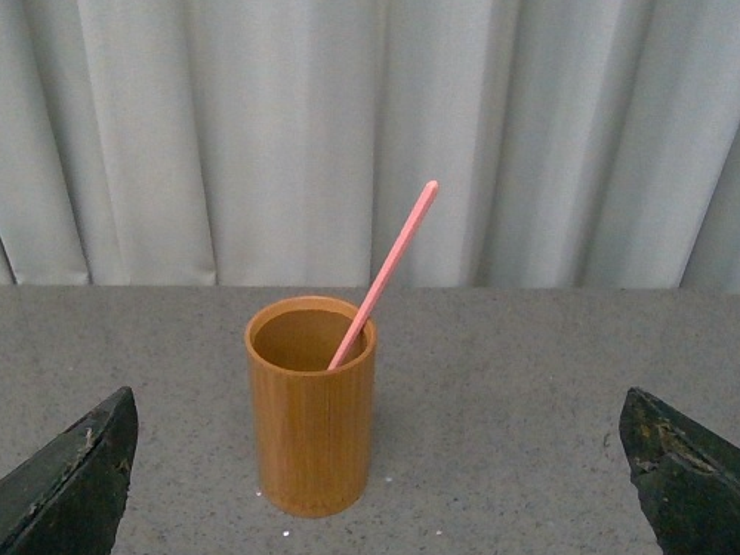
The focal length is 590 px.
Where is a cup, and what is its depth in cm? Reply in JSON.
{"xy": [310, 410], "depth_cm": 34.9}
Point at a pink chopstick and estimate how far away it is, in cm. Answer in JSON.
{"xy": [425, 200], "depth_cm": 35.8}
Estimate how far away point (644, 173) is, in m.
0.637
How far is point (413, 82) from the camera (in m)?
0.573
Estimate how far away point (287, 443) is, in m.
0.369
